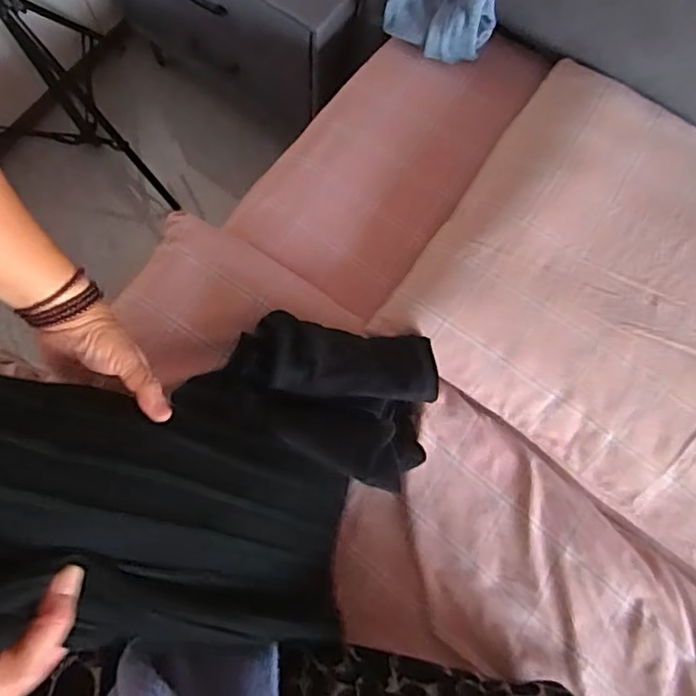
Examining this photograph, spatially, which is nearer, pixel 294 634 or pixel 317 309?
pixel 294 634

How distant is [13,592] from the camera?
0.351 m

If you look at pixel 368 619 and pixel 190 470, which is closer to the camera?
pixel 190 470

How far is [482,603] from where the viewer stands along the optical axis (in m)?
0.631

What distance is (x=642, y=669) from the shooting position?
0.635 metres

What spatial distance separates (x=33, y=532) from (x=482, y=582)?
16.99 inches

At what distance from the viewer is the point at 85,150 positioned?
4.043 ft

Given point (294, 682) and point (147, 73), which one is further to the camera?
point (147, 73)

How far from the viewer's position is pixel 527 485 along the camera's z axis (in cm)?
66.0

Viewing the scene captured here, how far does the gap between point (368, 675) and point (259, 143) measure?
1020mm

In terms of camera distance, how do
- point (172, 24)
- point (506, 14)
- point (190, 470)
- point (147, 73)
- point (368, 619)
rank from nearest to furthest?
point (190, 470) < point (368, 619) < point (506, 14) < point (172, 24) < point (147, 73)

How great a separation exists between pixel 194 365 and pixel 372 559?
26.8cm

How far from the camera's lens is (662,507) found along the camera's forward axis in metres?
0.657

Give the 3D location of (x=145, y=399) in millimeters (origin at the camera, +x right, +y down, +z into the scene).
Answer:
(-158, 38, 458)

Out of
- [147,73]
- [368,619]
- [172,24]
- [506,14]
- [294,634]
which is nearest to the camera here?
[294,634]

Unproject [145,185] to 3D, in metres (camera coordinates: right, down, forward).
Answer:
(-0.485, -0.390, 1.327)

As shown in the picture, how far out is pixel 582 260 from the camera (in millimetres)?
644

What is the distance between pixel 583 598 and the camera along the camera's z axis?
639mm

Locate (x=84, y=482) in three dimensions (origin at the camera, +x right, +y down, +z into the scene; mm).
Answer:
(-176, 86, 396)

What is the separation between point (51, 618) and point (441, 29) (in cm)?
72.6

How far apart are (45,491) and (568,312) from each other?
0.508 m

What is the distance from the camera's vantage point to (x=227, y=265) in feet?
2.167

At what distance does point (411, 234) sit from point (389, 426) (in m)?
0.239
